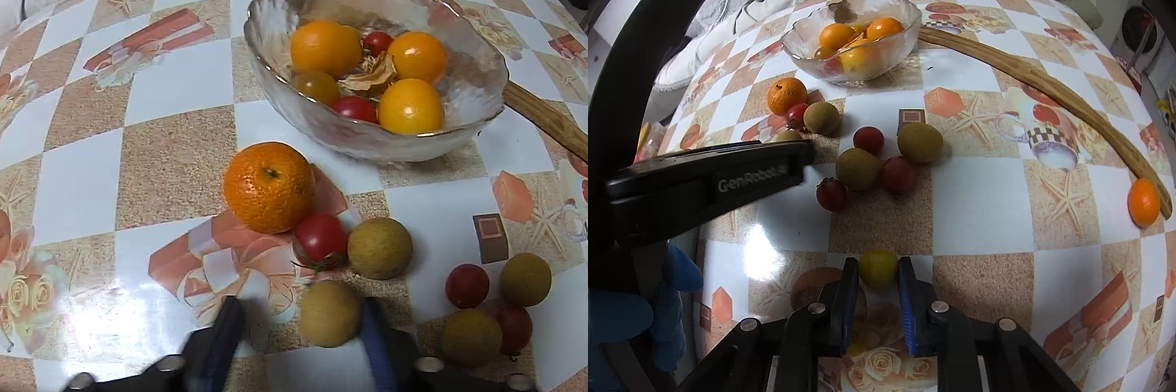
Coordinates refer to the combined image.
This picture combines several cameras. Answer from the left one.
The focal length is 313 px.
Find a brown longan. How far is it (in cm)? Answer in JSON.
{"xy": [329, 320], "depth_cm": 10.8}
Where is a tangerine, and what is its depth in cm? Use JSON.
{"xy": [268, 186], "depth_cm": 11.3}
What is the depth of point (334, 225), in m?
0.120
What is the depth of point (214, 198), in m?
0.141
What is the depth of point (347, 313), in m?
0.110
